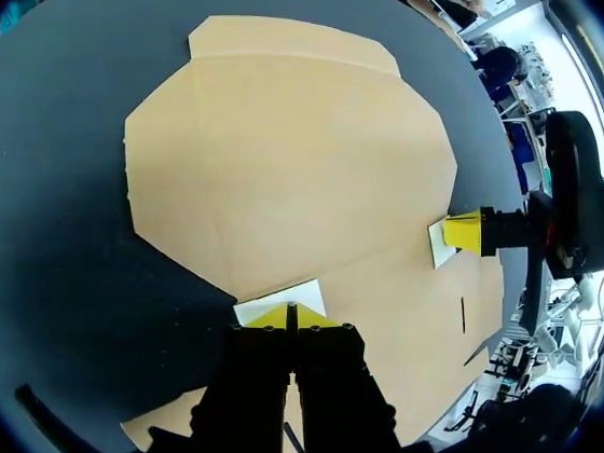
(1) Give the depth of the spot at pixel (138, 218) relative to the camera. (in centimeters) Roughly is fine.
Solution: 8
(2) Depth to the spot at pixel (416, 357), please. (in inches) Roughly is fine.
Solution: 6
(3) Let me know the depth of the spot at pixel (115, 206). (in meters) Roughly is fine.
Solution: 0.08
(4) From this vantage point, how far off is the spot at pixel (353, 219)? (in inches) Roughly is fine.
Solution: 5
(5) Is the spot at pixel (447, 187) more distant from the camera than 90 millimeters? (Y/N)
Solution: Y.
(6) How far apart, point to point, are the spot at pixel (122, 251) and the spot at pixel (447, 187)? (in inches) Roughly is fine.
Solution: 9
